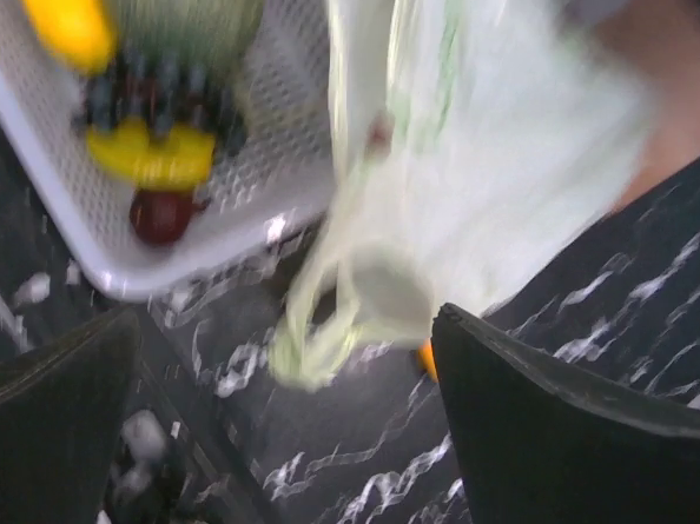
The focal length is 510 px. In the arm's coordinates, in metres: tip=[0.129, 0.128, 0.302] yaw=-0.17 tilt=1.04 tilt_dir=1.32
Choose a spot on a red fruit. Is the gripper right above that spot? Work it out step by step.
Red fruit: at (160, 212)
Where the gripper would land: (236, 324)
Error right in the picture ~ -0.059 m
Error up in the picture ~ 0.082 m
Picture right, in the arm's axes = (cos(yaw), sin(yaw)) = (cos(-0.17), sin(-0.17)) = (0.986, -0.169)
Picture up, in the arm's axes = (-sin(yaw), cos(yaw)) = (0.169, 0.986)
Move = error right * picture right + error up * picture up = -0.059 * (0.986, -0.169) + 0.082 * (0.169, 0.986) = (-0.044, 0.091) m
New position = tip + move = (0.129, 0.128) + (-0.044, 0.091) = (0.085, 0.219) m
Distance to move = sqrt((-0.044)**2 + 0.091**2) = 0.101 m
Lined up (within 0.02 m)? 0.101 >= 0.02, so no
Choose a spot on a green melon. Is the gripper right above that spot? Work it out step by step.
Green melon: at (182, 2)
Where the gripper would land: (236, 324)
Error right in the picture ~ -0.043 m
Error up in the picture ~ 0.206 m
Picture right, in the arm's axes = (cos(yaw), sin(yaw)) = (cos(-0.17), sin(-0.17)) = (0.986, -0.169)
Picture up, in the arm's axes = (-sin(yaw), cos(yaw)) = (0.169, 0.986)
Move = error right * picture right + error up * picture up = -0.043 * (0.986, -0.169) + 0.206 * (0.169, 0.986) = (-0.008, 0.210) m
New position = tip + move = (0.129, 0.128) + (-0.008, 0.210) = (0.121, 0.338) m
Distance to move = sqrt((-0.008)**2 + 0.210**2) = 0.210 m
Lined up (within 0.02 m)? 0.210 >= 0.02, so no
